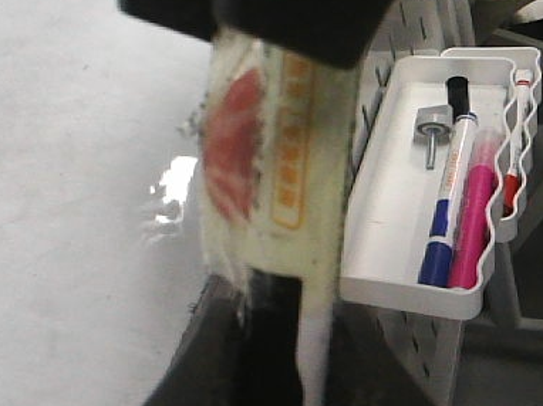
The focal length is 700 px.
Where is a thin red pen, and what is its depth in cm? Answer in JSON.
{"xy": [518, 148], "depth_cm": 46.7}
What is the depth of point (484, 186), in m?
0.42
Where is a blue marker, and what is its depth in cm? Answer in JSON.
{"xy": [447, 198], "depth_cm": 42.6}
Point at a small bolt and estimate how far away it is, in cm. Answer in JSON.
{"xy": [432, 127], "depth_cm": 46.7}
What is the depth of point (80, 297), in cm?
19.4
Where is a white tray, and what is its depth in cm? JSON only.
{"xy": [380, 269], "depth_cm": 41.1}
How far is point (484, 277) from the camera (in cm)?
38.7
